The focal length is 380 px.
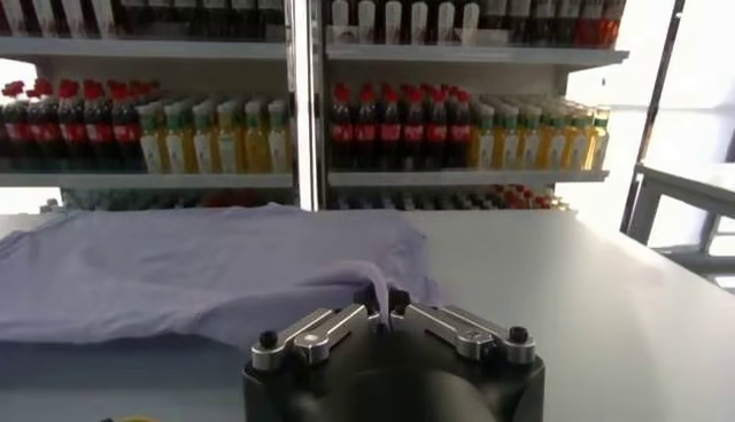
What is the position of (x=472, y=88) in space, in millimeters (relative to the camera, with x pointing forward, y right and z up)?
(1454, 392, 481)

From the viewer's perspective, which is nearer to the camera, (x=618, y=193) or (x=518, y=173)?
(x=518, y=173)

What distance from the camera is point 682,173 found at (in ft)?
2.96

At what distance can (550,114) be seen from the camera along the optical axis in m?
1.15

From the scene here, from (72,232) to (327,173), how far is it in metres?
0.69

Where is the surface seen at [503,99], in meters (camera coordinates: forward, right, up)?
(1.328, 0.468, 0.403)

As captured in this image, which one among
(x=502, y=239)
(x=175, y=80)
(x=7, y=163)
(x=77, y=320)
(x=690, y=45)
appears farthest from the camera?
(x=690, y=45)

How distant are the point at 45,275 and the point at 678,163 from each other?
4.544ft

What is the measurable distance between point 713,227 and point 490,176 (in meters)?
1.71

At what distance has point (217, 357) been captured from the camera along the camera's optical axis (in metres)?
0.32

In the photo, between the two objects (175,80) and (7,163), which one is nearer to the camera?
(7,163)

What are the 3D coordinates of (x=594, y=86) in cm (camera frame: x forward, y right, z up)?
(130.1, 77.7, 44.0)

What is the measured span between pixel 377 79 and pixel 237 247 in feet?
3.50

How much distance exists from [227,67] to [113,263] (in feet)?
3.58

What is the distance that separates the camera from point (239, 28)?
1.05m

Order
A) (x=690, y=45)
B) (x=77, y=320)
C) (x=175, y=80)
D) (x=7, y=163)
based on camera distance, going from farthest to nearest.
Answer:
(x=690, y=45), (x=175, y=80), (x=7, y=163), (x=77, y=320)

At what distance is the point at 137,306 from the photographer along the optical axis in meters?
0.36

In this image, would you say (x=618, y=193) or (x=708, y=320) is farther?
(x=618, y=193)

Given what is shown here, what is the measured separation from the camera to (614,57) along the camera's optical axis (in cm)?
111.7

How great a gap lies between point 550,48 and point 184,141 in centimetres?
109.7

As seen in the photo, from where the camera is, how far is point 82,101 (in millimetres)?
1063

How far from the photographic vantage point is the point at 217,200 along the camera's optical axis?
1254mm

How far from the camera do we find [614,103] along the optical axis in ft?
5.52
